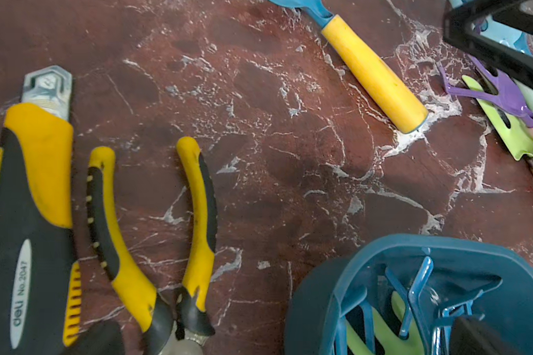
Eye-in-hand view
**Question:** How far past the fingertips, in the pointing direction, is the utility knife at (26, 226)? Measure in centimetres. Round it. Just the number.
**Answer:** 5

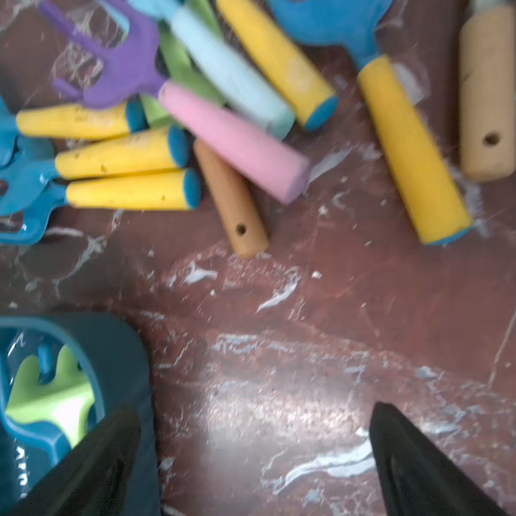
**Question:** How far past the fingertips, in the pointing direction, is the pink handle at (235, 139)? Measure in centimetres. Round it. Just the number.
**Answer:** 11

